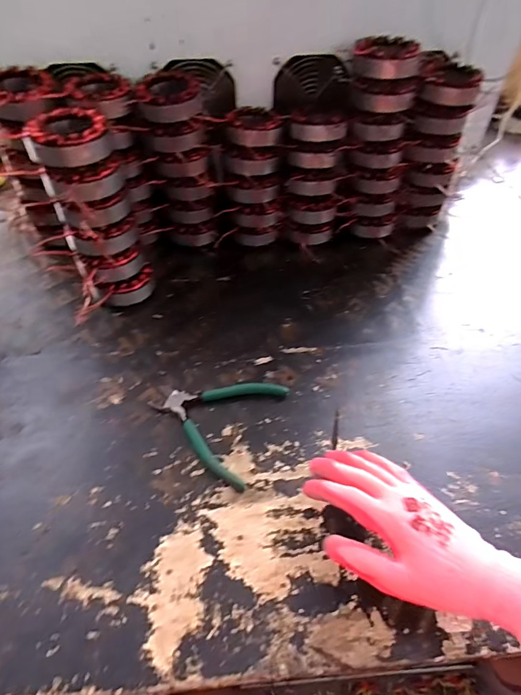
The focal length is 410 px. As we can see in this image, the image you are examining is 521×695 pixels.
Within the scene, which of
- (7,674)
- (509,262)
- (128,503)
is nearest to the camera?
(7,674)

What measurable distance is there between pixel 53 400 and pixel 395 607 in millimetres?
406

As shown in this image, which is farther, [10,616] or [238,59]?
[238,59]

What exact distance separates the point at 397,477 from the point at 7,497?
0.370 meters

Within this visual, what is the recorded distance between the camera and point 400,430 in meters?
0.461

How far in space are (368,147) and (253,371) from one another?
0.365 m

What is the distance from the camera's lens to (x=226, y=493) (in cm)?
40.9

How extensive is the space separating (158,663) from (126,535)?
0.343ft

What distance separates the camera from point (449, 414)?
1.550 feet

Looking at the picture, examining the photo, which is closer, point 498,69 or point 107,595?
point 107,595

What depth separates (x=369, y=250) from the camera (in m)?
0.690

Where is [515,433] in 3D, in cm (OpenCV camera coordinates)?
(28.2, 9.5, 45.8)

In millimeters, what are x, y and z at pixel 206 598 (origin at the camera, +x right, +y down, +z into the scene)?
(-45, 210, 346)

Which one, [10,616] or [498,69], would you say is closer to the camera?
[10,616]

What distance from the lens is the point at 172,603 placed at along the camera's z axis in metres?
0.343

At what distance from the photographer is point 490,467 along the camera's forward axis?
1.418 feet

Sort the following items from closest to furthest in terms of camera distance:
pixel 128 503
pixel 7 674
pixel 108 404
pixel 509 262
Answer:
1. pixel 7 674
2. pixel 128 503
3. pixel 108 404
4. pixel 509 262

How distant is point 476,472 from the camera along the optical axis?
424 millimetres

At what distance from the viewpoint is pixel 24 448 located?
0.437 metres

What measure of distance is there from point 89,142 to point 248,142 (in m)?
0.214

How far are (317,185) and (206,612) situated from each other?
58.0cm

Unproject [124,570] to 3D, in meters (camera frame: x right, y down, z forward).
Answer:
(-0.118, 0.193, 0.359)

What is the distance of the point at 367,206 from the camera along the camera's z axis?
0.659m
